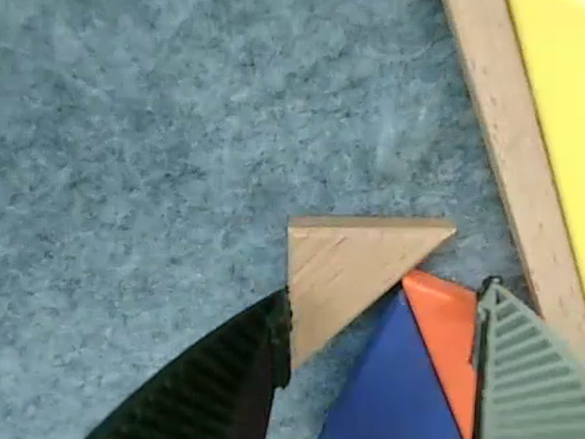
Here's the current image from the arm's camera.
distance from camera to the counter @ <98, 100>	4.9 inches
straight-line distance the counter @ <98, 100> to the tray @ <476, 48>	3.0 inches
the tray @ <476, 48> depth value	4.2 inches
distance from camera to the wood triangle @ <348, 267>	4.9 inches
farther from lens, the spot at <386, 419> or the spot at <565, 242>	the spot at <386, 419>
